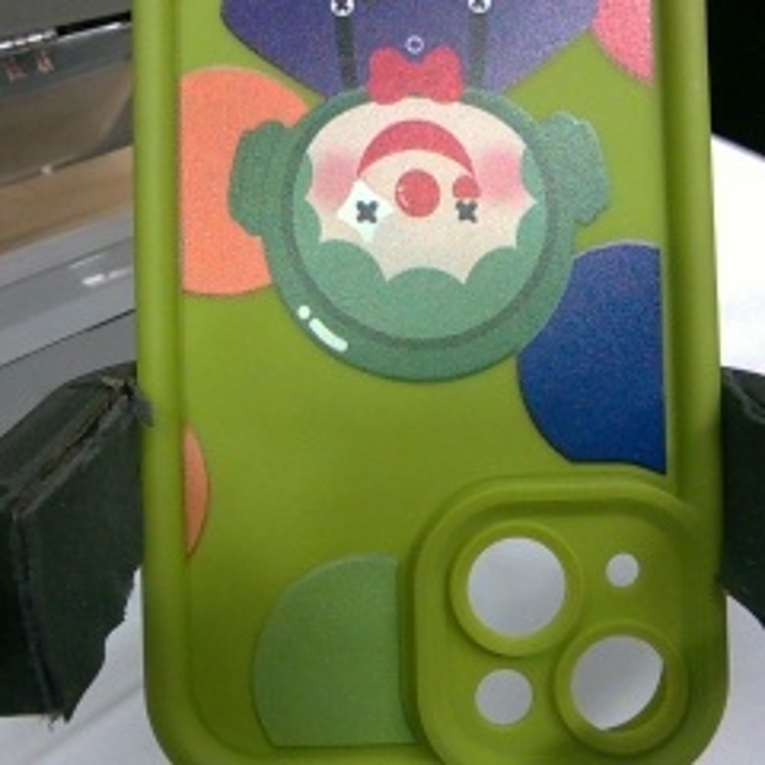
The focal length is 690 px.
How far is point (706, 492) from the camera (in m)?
0.083
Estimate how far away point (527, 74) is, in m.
0.084
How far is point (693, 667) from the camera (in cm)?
8.3
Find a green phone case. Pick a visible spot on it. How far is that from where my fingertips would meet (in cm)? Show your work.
Where the fingertips would meet: at (419, 429), depth ≈ 11.4 cm
Green phone case: at (422, 183), depth ≈ 8.3 cm
Forward = object depth - fingertip depth = 8.3 - 11.4 = -3.1 cm
Right of the fingertips ≈ -0.2 cm
Down from the fingertips ≈ -3.2 cm
Straight-line distance = sqrt(forward^2 + right^2 + down^2) = sqrt((-3.1)^2 + (-0.2)^2 + (-3.2)^2) = 4.5 cm
